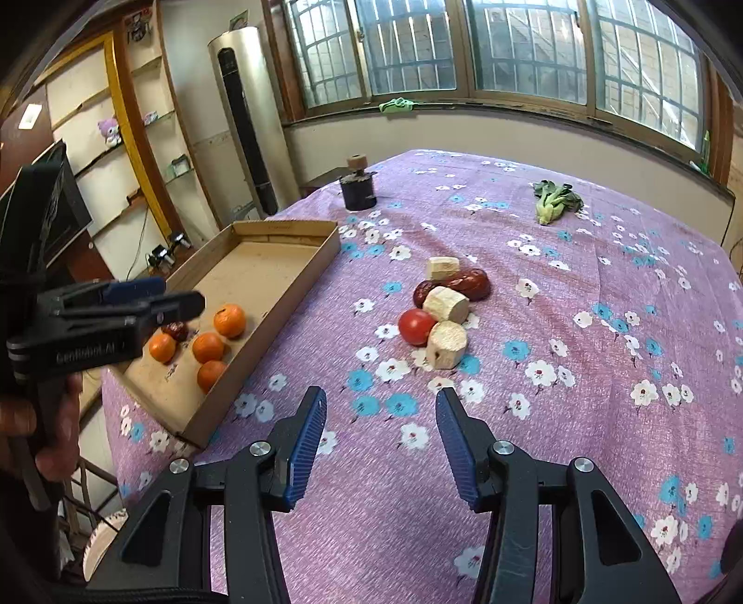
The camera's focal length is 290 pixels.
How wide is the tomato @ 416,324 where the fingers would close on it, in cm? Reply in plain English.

The tomato @ 416,324 has a width of 2.8 centimeters.

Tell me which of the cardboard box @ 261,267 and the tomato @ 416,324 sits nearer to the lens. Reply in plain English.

Looking at the cardboard box @ 261,267 and the tomato @ 416,324, what sits nearer the lens is the tomato.

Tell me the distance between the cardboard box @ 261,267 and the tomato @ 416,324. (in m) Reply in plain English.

In the real scene, the cardboard box @ 261,267 and the tomato @ 416,324 are separated by 0.245 meters, point to point.

